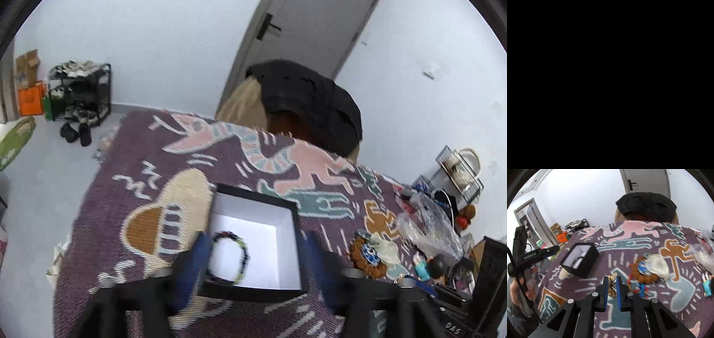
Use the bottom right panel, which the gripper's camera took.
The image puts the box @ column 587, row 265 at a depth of 10 in.
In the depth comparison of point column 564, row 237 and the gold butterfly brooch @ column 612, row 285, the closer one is the gold butterfly brooch @ column 612, row 285.
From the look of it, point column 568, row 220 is 70 in from the camera.
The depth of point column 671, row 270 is 8 in.
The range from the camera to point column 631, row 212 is 19 in.
